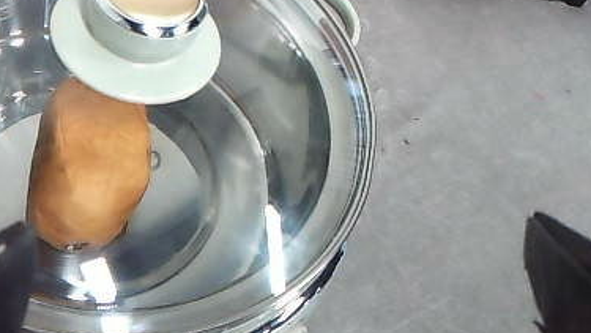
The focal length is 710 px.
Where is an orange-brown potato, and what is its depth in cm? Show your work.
Position in the image: (93, 147)
Edge pixels: (33, 156), (149, 179)
Size in pixels = sqrt((149 - 33)^2 + (179 - 156)^2) = 118 px
Physical size: about 5.7 cm
Depth = focal length * physical size / size in pixels = 710 * 5.7 / 118 = 34.3 cm
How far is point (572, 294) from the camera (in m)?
0.107
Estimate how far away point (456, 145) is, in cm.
56.6
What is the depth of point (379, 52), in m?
0.606
